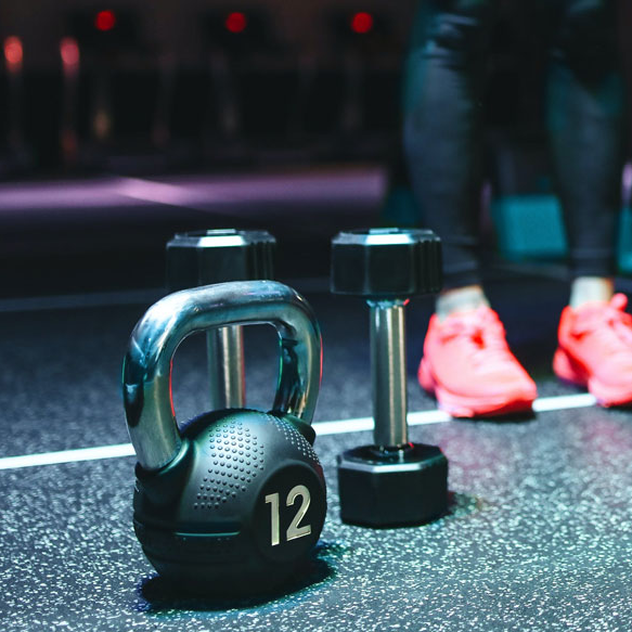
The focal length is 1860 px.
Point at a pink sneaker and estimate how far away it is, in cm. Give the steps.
Position in the image: (473, 366)
Endpoints: (428, 323), (518, 411)
Span in pixels = sqrt((518 - 428)**2 + (411 - 323)**2) = 126 px
Actual span ~ 17.3 cm
Distance = focal length * actual span / span in pixels = 1860 * 17.3 / 126 = 255.4 cm
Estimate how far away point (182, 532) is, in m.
1.914
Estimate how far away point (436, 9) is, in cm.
258.9
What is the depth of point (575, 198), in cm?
270.3
